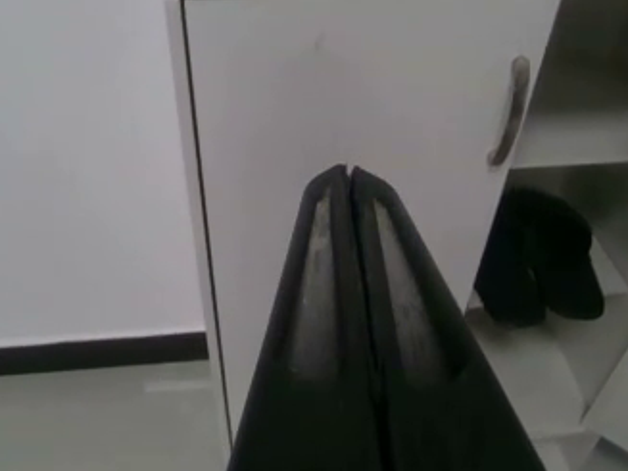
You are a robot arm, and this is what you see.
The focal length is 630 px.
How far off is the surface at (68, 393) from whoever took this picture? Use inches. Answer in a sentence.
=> In this image, the depth of the surface at (68, 393) is roughly 37.7 inches.
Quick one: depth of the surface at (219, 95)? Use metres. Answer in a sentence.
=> The range from the camera to the surface at (219, 95) is 0.380 metres.
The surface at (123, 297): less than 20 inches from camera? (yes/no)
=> No
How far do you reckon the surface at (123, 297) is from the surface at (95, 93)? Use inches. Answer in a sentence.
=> Measured point to point, the surface at (123, 297) and the surface at (95, 93) are 13.3 inches apart.
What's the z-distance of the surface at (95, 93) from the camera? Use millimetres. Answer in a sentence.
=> The estimated depth of the surface at (95, 93) from the camera is 663 millimetres.
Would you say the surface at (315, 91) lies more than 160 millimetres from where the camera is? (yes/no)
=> Yes
